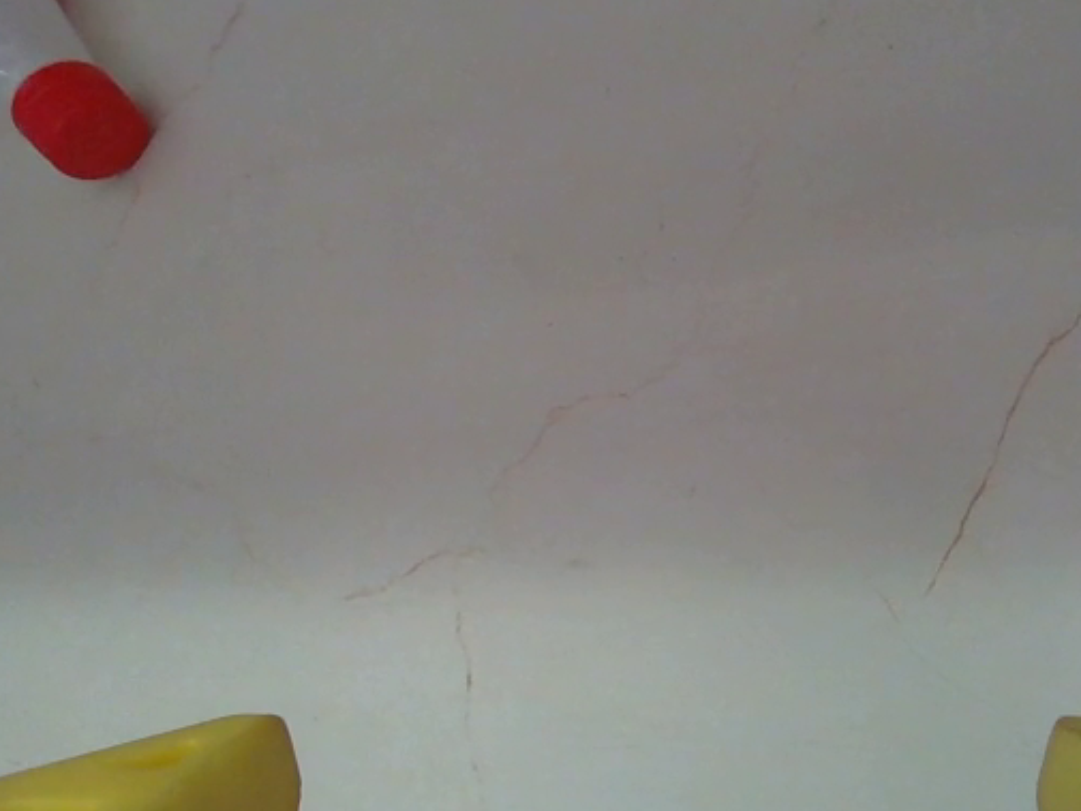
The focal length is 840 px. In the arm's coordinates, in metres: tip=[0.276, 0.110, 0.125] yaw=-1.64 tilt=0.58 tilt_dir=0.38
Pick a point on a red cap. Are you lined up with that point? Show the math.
Red cap: at (78, 118)
Spot straight below the gripper: (796, 622)
Gap right in the image ≈ -0.203 m
Gap up in the image ≈ 0.138 m
Image right, in the arm's axes = (cos(yaw), sin(yaw)) = (cos(-1.64), sin(-1.64)) = (-0.069, -0.998)
Image up, in the arm's axes = (-sin(yaw), cos(yaw)) = (0.998, -0.069)
Move = gap right × image right + gap up × image up = -0.203 × (-0.069, -0.998) + 0.138 × (0.998, -0.069) = (0.152, 0.193) m
New position = tip + move = (0.276, 0.110) + (0.152, 0.193) = (0.428, 0.303) m
Distance to move = √(0.152² + 0.193²) = 0.246 m
Lined up (within 0.02 m)? 0.246 ≥ 0.02, so no
